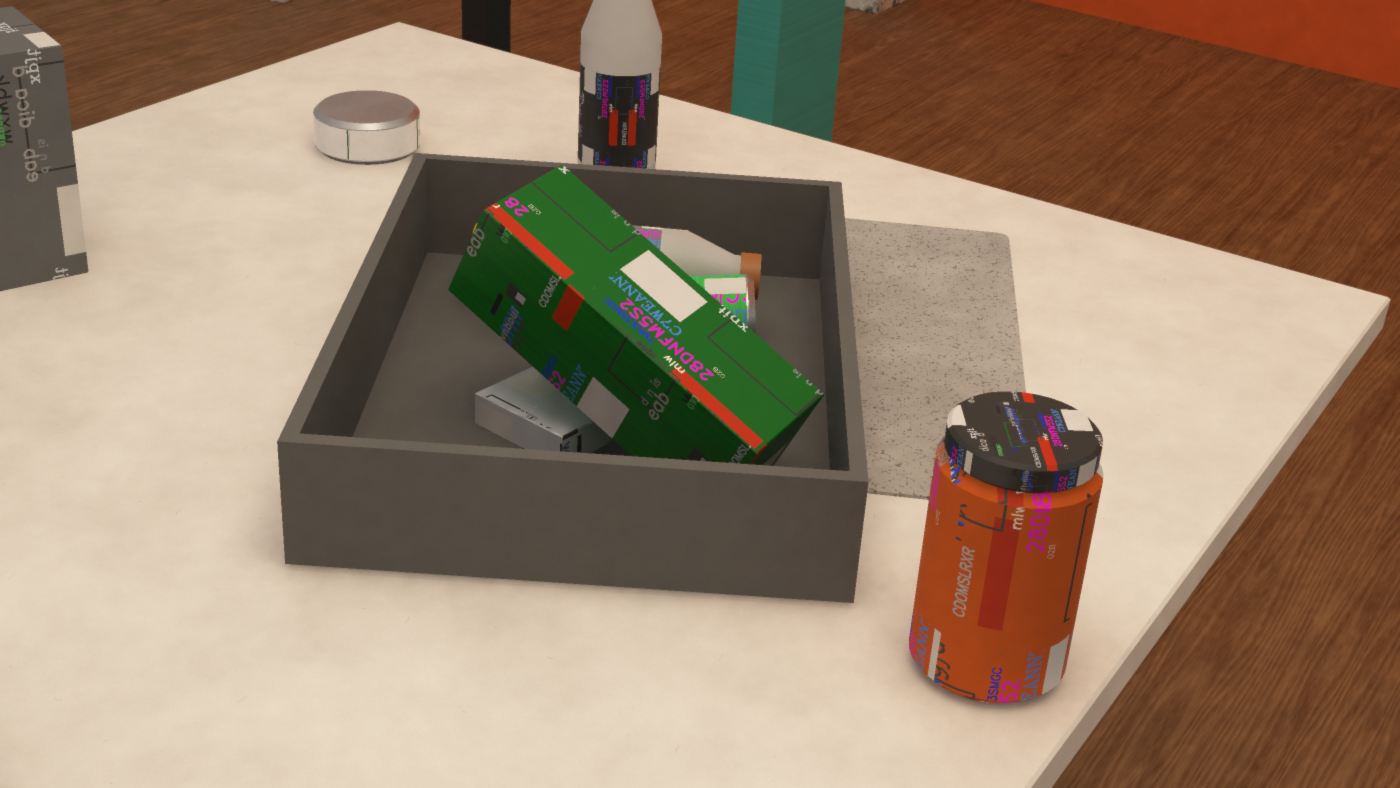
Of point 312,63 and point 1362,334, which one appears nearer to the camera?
point 1362,334

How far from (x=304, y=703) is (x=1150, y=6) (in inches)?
146.56

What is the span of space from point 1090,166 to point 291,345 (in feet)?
8.19

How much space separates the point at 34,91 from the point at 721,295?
47.3 cm

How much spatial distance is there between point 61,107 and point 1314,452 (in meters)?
1.85

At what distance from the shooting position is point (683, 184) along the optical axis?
49.17 inches

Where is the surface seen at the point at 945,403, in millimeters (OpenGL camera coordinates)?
(156, -6, -1136)

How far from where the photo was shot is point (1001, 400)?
86.1cm

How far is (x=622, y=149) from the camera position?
1335 millimetres

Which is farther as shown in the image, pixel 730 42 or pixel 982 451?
pixel 730 42

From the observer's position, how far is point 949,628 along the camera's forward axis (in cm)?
86.1

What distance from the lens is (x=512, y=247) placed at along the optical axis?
97.9cm

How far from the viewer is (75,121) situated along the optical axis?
3.30 m

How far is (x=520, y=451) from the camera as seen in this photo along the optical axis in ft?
2.98

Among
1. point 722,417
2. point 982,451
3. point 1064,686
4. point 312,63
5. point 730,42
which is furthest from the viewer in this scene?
point 730,42

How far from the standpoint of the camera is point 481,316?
1019mm

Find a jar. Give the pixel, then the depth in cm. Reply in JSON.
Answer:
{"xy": [1006, 545], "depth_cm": 82.6}

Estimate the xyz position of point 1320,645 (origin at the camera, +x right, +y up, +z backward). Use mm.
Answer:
(726, -294, -2092)
